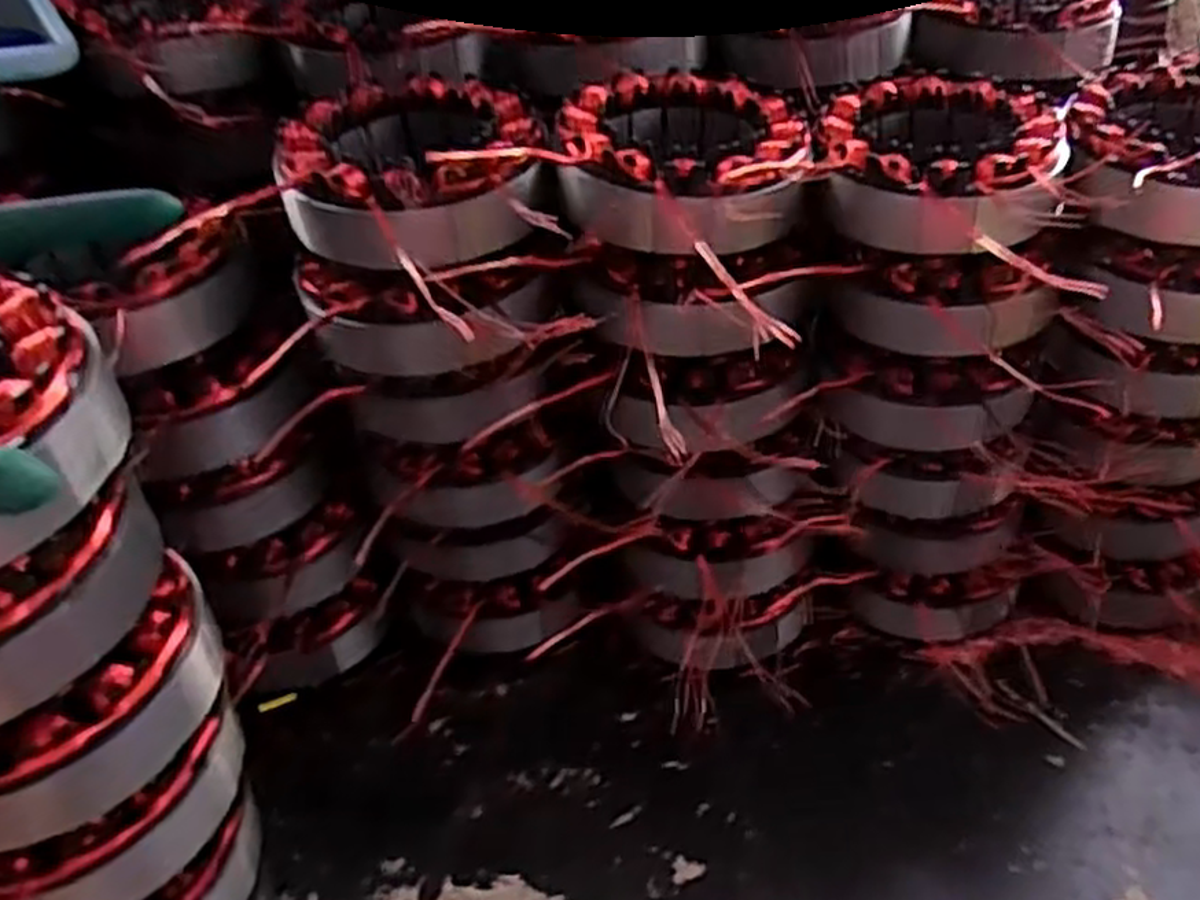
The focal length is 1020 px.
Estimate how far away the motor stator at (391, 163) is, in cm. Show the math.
Edge pixels: (274, 173), (540, 173)
Physical span ≈ 8.9 cm
Span in pixels = 540 - 274 = 266 px
Distance from the camera = focal length * physical span / span in pixels = 1020 * 8.9 / 266 = 34.1 cm
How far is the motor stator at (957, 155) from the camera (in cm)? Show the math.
Edge pixels: (821, 158), (1069, 158)
Physical span ≈ 8.7 cm
Span in pixels = 1069 - 821 = 248 px
Distance from the camera = focal length * physical span / span in pixels = 1020 * 8.7 / 248 = 35.8 cm
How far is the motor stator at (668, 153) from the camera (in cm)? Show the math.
Edge pixels: (558, 146), (811, 146)
Physical span ≈ 8.7 cm
Span in pixels = 811 - 558 = 253 px
Distance from the camera = focal length * physical span / span in pixels = 1020 * 8.7 / 253 = 35.1 cm
